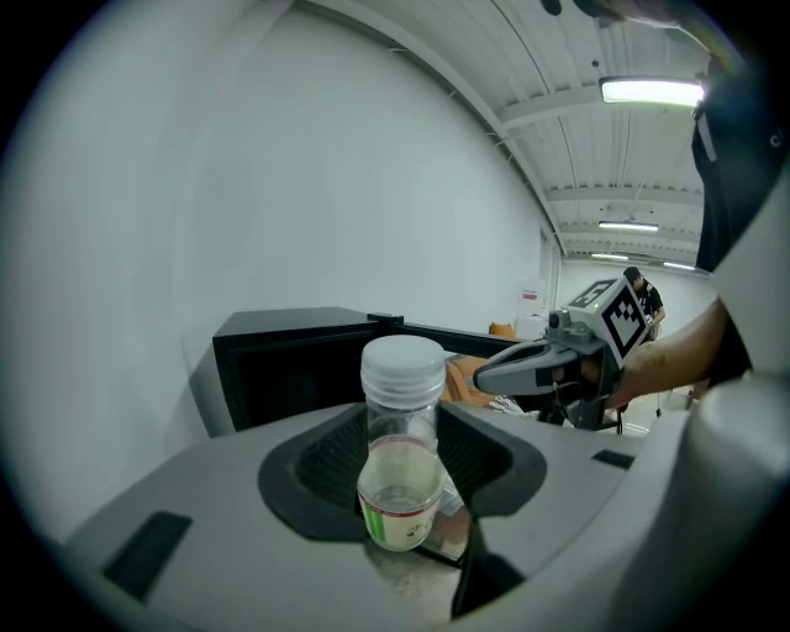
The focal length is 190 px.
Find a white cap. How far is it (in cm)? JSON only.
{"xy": [401, 367], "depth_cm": 8.8}
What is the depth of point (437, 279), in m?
1.065
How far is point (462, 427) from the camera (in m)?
0.080
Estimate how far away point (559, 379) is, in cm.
14.4
